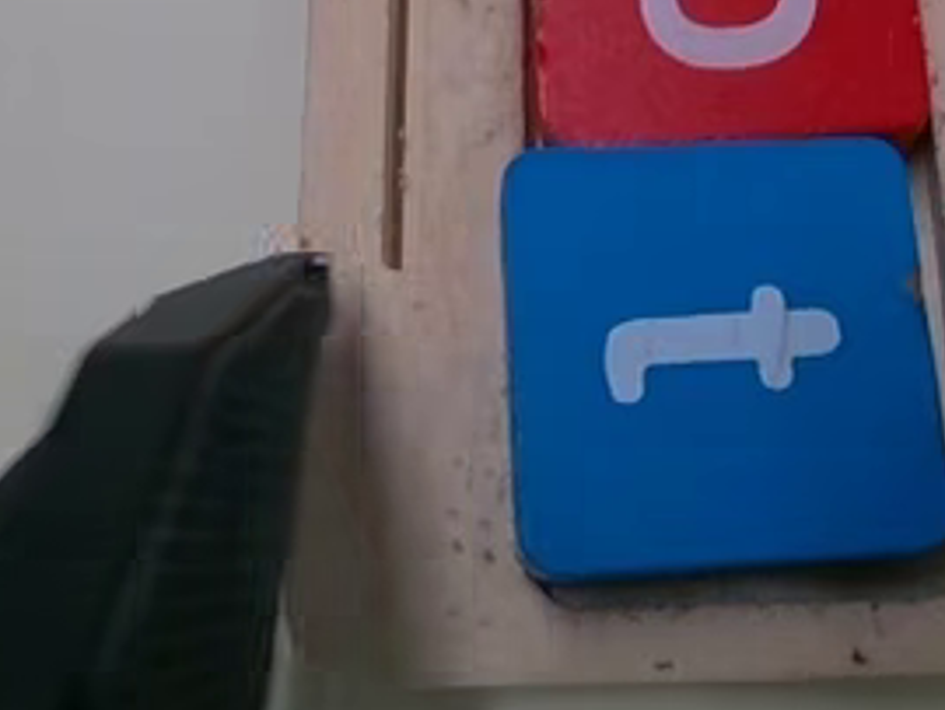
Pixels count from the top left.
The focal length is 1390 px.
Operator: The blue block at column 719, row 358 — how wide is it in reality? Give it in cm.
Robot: 2.8
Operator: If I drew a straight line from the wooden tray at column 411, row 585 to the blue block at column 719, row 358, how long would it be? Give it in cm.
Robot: 2.8
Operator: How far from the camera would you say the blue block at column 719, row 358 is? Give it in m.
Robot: 0.093
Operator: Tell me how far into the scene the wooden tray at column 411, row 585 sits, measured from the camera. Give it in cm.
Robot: 9.8
